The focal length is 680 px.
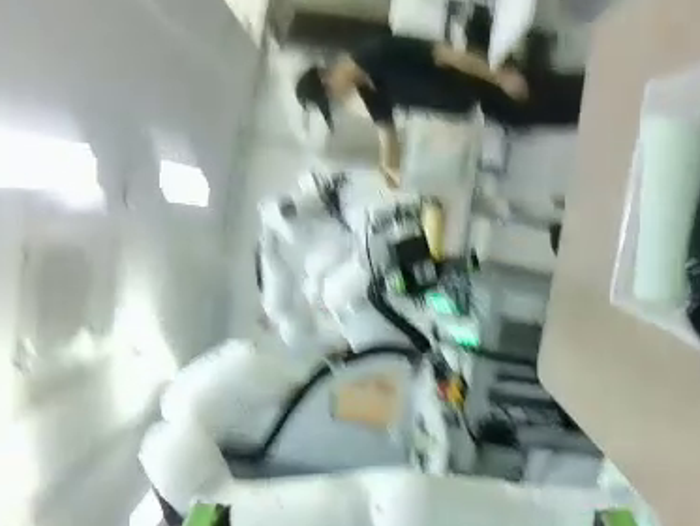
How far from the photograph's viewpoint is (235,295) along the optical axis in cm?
552.8

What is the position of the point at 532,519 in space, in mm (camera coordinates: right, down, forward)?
(250, 350, 865)

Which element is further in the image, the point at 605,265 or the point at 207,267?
the point at 207,267

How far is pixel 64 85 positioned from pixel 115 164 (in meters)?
0.665

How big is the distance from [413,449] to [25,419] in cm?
166.4

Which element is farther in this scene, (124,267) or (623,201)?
(124,267)

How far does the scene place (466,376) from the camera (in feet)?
7.467

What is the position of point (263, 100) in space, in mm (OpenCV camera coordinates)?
(-707, -1330, 5432)

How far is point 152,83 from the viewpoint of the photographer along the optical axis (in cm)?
352.3

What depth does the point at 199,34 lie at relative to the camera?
159.08 inches

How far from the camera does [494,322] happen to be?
2.270 metres

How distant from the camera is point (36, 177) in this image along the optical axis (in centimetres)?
253.1

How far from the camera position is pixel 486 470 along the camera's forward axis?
2.571 m

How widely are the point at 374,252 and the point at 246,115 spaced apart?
4.573 m

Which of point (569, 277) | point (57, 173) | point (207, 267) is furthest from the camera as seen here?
point (207, 267)

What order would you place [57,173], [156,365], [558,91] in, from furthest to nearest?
1. [156,365]
2. [57,173]
3. [558,91]

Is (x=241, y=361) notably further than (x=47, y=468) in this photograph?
No

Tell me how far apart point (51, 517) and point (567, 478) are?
7.579 feet

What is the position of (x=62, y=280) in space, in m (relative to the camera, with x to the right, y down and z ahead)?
(-1.274, 0.066, 2.838)

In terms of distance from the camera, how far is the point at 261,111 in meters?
5.455

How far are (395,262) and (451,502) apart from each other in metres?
0.348

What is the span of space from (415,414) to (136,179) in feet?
6.239

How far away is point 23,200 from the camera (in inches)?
97.02
